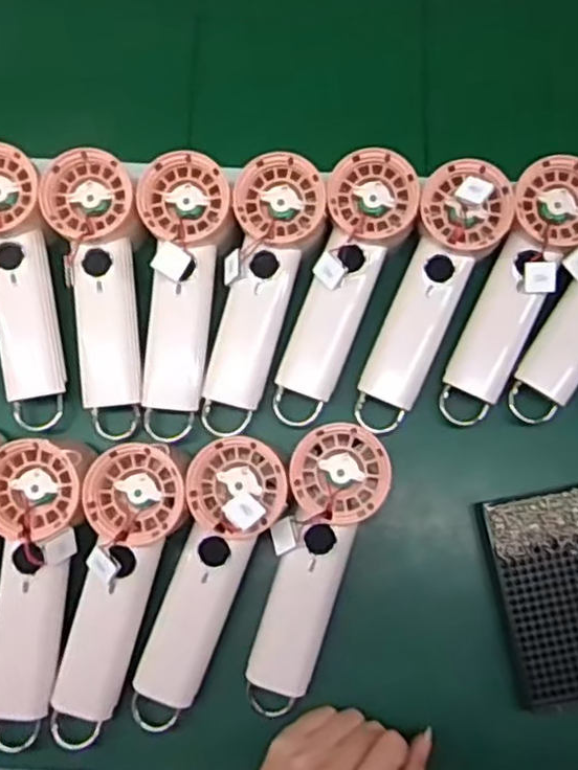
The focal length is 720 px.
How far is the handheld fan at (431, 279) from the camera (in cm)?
50.3
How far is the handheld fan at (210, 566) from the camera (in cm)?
45.3
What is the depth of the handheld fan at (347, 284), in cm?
49.9
